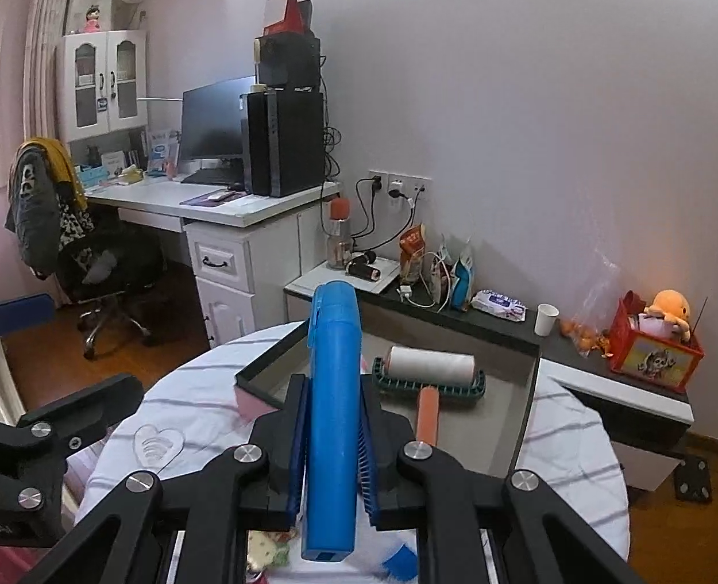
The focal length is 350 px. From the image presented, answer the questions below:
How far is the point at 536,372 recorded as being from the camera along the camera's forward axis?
0.360 m

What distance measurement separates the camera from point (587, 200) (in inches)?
36.37

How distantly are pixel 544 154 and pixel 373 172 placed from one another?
62.6 centimetres

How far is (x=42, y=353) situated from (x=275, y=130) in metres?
1.718

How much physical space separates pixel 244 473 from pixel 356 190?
133.2cm

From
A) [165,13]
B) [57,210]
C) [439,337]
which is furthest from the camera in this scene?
[165,13]

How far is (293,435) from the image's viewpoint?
0.265ft

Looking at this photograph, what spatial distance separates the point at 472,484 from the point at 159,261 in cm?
181.7

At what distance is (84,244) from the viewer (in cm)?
121.5

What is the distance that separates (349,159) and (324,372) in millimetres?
1320

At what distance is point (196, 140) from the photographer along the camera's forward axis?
56.19 inches

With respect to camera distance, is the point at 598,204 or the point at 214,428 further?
the point at 598,204

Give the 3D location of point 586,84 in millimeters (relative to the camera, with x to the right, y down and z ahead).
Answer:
(708, -625, 772)

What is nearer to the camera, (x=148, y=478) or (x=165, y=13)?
(x=148, y=478)

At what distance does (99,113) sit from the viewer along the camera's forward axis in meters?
1.482

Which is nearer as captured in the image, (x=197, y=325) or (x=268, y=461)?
(x=268, y=461)

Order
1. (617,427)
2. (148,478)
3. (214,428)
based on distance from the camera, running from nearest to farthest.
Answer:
(148,478), (214,428), (617,427)

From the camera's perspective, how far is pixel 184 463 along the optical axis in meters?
0.286

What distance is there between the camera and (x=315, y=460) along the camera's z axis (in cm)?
8.2

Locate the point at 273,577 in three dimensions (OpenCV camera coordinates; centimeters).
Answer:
(-6.0, 22.0, 20.1)

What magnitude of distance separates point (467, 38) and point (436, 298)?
890mm

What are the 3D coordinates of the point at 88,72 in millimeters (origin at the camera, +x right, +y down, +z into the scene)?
(-1531, -1300, 1298)

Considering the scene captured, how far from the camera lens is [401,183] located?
4.051 feet
